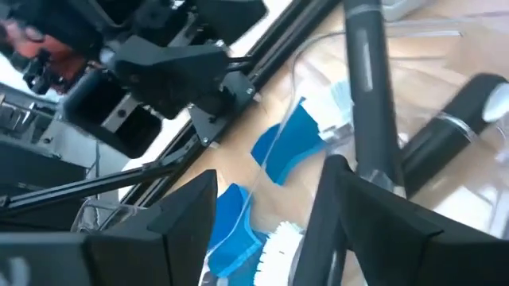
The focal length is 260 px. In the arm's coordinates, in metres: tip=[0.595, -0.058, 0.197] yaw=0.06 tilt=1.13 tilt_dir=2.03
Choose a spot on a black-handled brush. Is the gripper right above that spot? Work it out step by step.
Black-handled brush: at (367, 87)
Where the gripper would land: (397, 259)
Error right in the picture ≈ 0.038 m (as if seen from straight overhead; perspective puts the point's pixel left of the landing spot)
Error up in the picture ≈ 0.095 m
Picture right, in the arm's axes = (cos(yaw), sin(yaw)) = (cos(0.06), sin(0.06)) = (0.998, 0.060)
Picture up, in the arm's axes = (-sin(yaw), cos(yaw)) = (-0.060, 0.998)
Move = error right × picture right + error up × picture up = 0.038 × (0.998, 0.060) + 0.095 × (-0.060, 0.998) = (0.032, 0.097) m
Goal = tip + move = (0.595, -0.058) + (0.032, 0.097) = (0.627, 0.039) m
Distance to move = √(0.032² + 0.097²) = 0.102 m
Lined up (within 0.02 m)? 0.102 ≥ 0.02, so no
